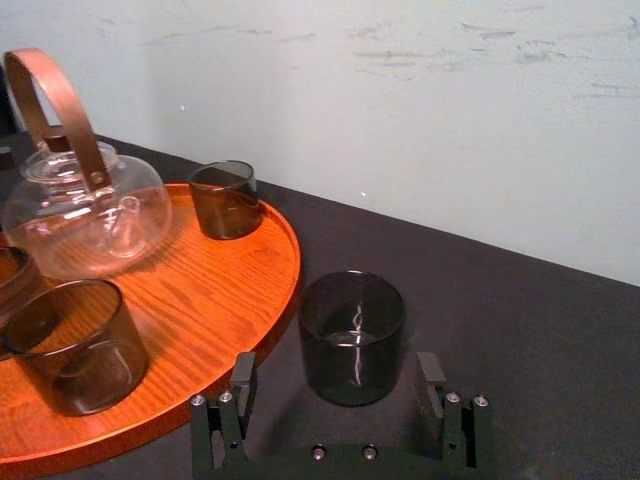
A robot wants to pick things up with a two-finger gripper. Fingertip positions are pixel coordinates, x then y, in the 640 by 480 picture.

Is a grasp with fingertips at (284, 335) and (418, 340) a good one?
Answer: Yes

